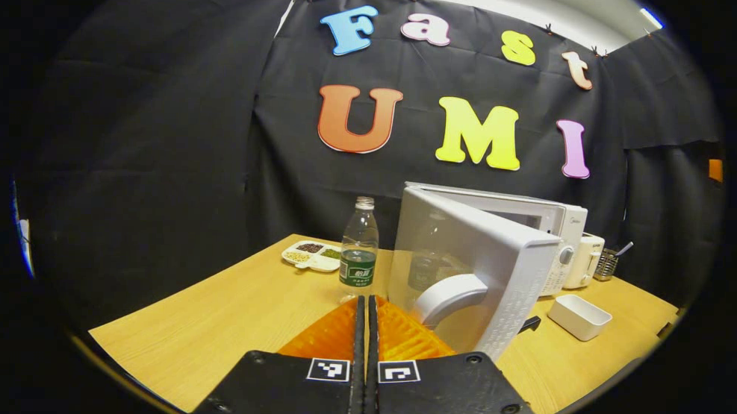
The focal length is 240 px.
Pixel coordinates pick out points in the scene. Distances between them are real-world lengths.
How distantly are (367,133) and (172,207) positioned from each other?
0.71 meters

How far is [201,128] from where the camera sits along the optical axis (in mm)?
559

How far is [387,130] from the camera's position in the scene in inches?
31.41

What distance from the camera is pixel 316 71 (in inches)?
30.17

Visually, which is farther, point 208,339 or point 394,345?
point 208,339

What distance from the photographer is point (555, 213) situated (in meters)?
0.37

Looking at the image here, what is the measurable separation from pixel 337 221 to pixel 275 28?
3.041ft

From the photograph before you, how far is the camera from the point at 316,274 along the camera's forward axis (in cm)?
50.1

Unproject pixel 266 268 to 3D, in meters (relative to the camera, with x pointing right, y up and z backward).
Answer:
(-0.228, -0.157, -0.484)

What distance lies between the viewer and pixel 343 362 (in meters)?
0.07

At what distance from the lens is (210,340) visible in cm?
21.5

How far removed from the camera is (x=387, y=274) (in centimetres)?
54.5

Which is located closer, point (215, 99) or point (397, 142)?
point (215, 99)

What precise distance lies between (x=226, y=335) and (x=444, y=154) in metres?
0.84

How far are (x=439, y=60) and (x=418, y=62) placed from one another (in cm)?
9.0

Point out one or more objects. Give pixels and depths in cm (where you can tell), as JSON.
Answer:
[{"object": "worktop", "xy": [222, 318], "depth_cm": 27.4}, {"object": "clear plastic water bottle", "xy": [358, 247]}, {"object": "wire holder", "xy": [606, 263]}, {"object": "microwave oven door", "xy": [476, 265]}]

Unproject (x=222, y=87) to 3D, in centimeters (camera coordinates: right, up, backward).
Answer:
(-48.0, 42.5, -57.1)

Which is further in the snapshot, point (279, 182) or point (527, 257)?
point (279, 182)
